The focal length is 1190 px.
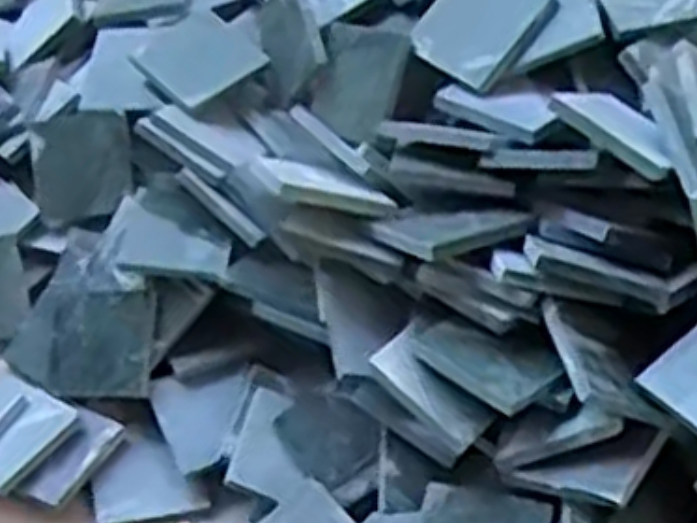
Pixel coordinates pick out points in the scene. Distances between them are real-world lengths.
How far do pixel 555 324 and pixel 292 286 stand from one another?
5.12 inches

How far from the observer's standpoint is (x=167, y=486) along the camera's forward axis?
1.689 feet

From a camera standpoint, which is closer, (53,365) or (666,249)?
(666,249)

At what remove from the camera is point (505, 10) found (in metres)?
0.502

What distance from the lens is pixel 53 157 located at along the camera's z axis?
1.872 ft

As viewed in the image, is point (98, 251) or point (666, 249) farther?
point (98, 251)

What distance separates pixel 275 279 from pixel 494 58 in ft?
0.433

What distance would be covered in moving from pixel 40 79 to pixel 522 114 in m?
0.251

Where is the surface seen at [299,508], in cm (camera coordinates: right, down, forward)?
(-2.0, 10.1, 48.1)

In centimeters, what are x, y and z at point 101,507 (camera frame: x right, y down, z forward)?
(-10.6, 10.6, 50.1)

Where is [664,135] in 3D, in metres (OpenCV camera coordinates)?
(0.112, -0.045, 0.436)

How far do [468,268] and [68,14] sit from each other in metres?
0.289

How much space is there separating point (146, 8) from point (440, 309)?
9.77 inches

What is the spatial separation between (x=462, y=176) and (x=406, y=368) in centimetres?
7.9

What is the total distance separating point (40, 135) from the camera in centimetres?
57.2

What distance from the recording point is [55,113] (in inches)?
22.86

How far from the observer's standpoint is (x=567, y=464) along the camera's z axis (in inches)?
17.40

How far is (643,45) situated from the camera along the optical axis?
48.7 centimetres

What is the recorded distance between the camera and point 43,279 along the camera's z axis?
0.566m
